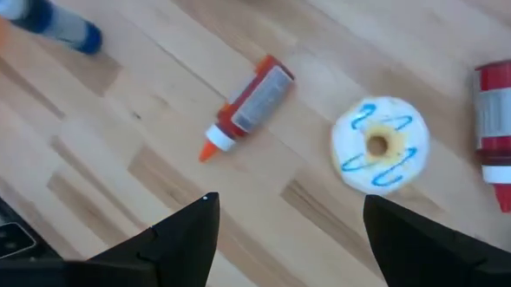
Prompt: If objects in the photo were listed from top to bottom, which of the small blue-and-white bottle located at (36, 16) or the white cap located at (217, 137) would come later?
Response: the white cap

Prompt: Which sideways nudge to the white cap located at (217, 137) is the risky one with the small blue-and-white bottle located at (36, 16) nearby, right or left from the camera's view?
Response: left

